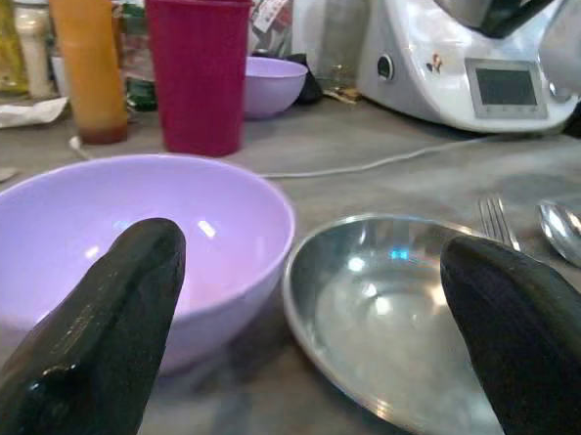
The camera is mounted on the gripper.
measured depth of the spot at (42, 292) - 18 centimetres.
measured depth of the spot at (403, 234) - 25 centimetres.
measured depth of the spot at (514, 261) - 8 centimetres.
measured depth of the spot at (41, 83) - 49 centimetres.
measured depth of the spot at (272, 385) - 18 centimetres.
